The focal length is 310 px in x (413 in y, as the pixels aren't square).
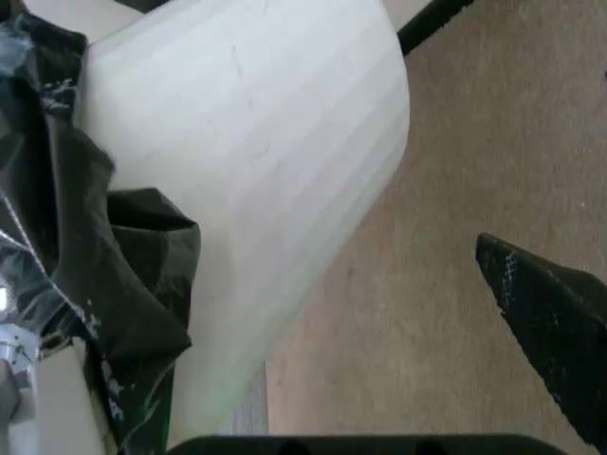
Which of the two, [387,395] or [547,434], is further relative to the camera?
[387,395]

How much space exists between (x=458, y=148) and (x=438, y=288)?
18.9 centimetres

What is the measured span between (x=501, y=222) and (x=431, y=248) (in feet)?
0.388

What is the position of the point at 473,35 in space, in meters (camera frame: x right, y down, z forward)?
(0.301, -0.251, 0.532)

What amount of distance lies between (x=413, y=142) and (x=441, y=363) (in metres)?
0.312

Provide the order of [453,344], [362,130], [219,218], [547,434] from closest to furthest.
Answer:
[219,218], [362,130], [547,434], [453,344]

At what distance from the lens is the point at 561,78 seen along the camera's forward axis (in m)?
0.435

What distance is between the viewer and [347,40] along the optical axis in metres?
0.219

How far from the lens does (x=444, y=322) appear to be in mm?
534

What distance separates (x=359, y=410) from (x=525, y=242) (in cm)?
39.8

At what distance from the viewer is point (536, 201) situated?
44.6 cm

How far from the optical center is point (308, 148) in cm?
19.7

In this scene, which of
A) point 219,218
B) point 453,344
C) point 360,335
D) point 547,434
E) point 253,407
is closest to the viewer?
point 219,218

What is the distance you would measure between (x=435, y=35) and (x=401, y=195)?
0.236m

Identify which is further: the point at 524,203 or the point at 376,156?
the point at 524,203

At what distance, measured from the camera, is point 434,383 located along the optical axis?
53.7cm

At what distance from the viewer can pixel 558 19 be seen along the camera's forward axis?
17.41 inches

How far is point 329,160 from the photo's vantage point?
0.208 m

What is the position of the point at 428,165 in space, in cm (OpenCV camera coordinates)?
(24.1, -8.9, 58.1)

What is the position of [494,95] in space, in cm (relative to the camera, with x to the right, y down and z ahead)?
(31.7, -16.3, 50.0)

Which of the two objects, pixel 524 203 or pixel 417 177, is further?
pixel 417 177

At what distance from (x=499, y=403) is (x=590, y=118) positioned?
324 mm

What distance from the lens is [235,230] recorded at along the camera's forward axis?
6.66 inches
